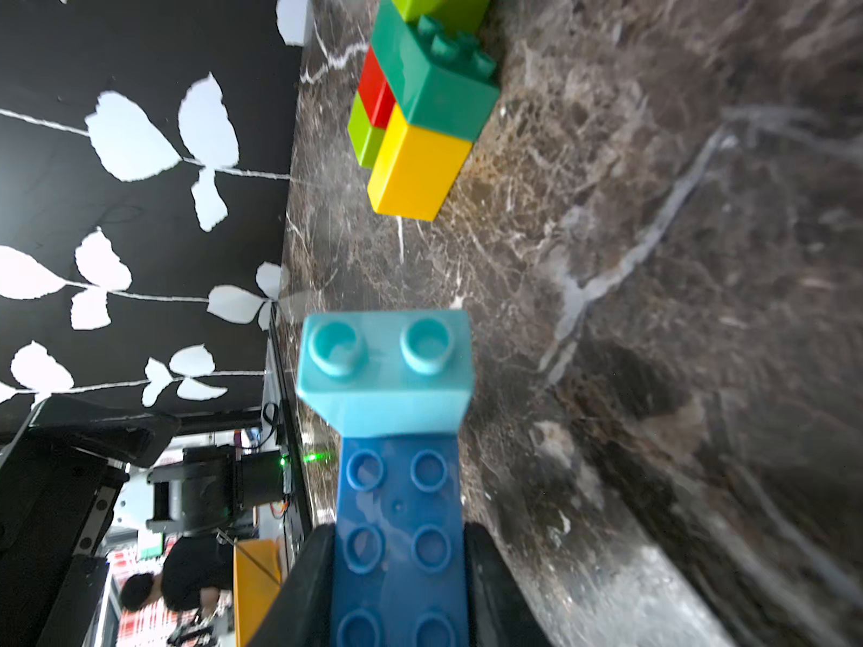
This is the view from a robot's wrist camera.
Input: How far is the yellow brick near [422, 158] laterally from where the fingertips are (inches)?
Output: I'd say 0.4 inches to the right.
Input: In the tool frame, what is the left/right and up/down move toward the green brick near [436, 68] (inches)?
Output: It's 0.5 inches to the right and 4.2 inches up.
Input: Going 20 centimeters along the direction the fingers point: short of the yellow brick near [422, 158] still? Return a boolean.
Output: False
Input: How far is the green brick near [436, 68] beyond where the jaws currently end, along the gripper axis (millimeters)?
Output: Around 83 millimeters forward.
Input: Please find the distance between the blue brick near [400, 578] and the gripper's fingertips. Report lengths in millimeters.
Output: 15 millimeters from the fingertips.
